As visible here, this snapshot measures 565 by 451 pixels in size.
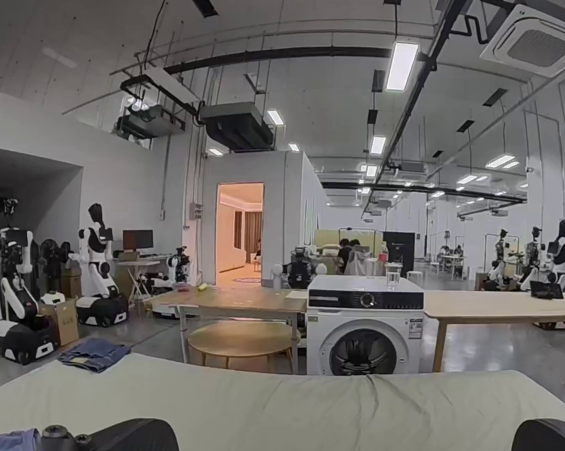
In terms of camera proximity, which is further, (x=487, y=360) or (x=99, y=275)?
(x=99, y=275)

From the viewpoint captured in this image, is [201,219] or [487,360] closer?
[487,360]

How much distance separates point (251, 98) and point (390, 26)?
4929 millimetres

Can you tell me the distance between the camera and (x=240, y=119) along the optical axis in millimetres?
5440

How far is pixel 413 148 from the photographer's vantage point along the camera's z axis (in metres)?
8.31

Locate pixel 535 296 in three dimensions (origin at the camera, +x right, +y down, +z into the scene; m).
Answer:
(1.789, 0.442, 1.531)

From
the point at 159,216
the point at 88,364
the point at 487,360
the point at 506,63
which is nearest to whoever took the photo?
the point at 88,364

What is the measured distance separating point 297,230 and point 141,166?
12.216 feet

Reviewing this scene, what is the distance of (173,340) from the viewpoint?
3000 millimetres

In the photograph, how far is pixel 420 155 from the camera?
27.190ft

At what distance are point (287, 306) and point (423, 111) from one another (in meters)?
8.36

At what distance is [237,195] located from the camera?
7304 mm

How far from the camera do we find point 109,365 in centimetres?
99.6

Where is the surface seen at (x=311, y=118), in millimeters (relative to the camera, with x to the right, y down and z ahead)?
(760, -3305, 8756)

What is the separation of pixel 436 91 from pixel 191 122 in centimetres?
601.8

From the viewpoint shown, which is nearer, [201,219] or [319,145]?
[201,219]

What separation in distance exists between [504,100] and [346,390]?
8.63 metres

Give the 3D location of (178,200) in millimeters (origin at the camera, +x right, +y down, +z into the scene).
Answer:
(-2265, -588, 6290)

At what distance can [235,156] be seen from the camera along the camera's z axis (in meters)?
6.95

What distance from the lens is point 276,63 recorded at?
641.0 centimetres

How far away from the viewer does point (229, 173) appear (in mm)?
6931

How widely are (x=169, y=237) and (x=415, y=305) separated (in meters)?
5.85

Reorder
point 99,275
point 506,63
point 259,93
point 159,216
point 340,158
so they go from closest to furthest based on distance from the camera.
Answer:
point 506,63
point 99,275
point 159,216
point 259,93
point 340,158
